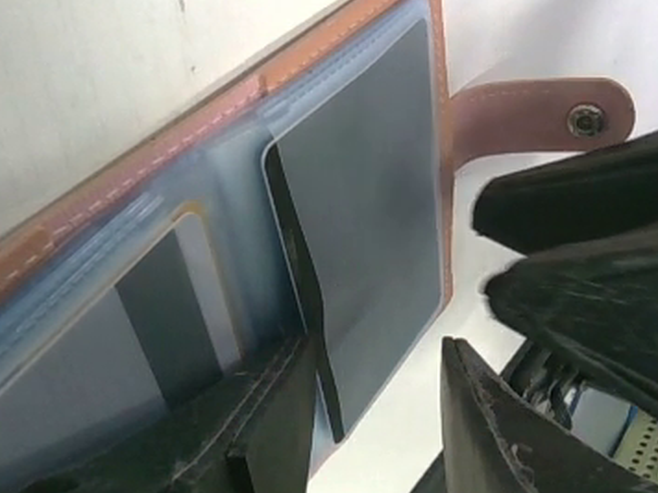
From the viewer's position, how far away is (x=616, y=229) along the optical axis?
0.584 feet

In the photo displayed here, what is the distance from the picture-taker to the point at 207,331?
12.6cm

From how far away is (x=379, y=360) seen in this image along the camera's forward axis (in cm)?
18.5

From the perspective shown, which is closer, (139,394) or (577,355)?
(139,394)

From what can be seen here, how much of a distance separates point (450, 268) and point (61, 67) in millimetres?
141

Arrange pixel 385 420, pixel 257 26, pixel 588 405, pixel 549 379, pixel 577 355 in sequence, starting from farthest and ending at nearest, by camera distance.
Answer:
pixel 588 405, pixel 549 379, pixel 385 420, pixel 577 355, pixel 257 26

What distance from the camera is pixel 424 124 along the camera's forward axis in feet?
0.544

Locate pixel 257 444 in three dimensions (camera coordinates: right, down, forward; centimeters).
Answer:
(-0.9, 2.5, 9.3)

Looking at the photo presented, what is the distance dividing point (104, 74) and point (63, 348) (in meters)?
0.037

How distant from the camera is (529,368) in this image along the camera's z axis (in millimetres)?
334

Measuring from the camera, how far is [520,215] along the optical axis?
0.587 feet

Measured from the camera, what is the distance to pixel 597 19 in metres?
0.263

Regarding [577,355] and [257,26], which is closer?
[257,26]

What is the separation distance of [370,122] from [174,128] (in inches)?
1.90

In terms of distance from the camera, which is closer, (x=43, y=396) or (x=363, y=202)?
(x=43, y=396)

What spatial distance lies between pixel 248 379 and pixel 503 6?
0.132m

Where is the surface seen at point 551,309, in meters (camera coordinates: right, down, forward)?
(0.045, 0.013, 0.142)

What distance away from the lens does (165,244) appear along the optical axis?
0.366 ft

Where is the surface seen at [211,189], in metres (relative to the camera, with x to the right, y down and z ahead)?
(-0.018, -0.009, 0.116)

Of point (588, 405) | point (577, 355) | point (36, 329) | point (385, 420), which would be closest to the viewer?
point (36, 329)

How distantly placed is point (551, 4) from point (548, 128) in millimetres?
65

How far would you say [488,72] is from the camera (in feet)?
0.651
